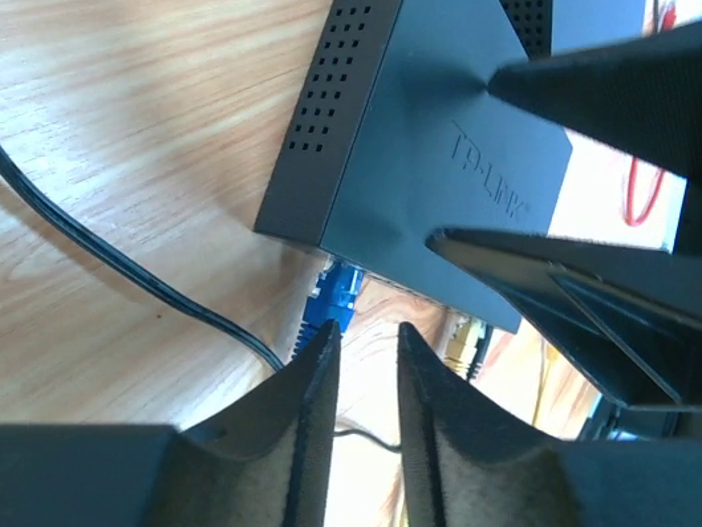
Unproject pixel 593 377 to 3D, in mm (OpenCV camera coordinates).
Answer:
(73, 34, 153)

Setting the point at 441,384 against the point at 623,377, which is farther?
the point at 623,377

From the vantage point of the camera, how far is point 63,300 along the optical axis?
0.11 metres

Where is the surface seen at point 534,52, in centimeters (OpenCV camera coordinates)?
(7.8, -9.0, 21.6)

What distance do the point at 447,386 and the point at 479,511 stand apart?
0.04 metres

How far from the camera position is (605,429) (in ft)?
1.97

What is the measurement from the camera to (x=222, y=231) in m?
0.13

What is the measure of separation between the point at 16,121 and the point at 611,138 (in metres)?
0.17

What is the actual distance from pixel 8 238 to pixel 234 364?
0.07m

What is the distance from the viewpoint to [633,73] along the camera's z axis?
0.15m

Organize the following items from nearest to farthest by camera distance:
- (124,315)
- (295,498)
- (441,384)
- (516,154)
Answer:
(295,498)
(441,384)
(124,315)
(516,154)

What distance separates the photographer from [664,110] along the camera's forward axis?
0.506 feet

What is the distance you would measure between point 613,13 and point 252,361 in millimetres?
256

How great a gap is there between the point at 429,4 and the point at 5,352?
130mm

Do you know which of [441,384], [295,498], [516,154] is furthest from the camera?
[516,154]

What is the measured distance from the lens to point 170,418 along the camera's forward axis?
0.13 m

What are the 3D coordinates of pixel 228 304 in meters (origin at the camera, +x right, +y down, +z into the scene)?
(-0.033, 0.011, 0.141)

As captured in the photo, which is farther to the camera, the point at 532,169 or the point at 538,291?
the point at 532,169

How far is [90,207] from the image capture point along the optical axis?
107 mm

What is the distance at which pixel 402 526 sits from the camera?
10.03 inches

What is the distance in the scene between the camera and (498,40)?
0.569 ft

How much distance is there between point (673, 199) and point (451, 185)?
68.8 centimetres

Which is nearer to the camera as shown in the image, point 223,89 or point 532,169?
point 223,89
